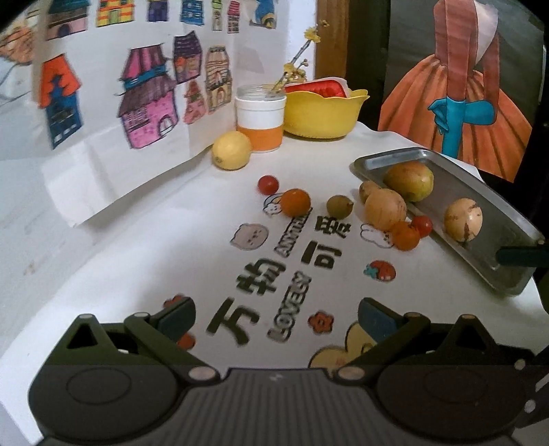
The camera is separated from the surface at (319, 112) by 39.6 cm.
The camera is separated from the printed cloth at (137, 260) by 21.0 cm.
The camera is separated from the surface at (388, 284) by 20.0 cm.
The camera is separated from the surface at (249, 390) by 5.2 cm.
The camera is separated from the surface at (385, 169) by 36.8 cm.
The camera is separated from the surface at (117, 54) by 15.3 cm.
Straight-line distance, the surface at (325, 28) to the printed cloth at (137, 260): 61.1 cm.
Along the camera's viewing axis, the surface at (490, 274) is 18.8 cm out.
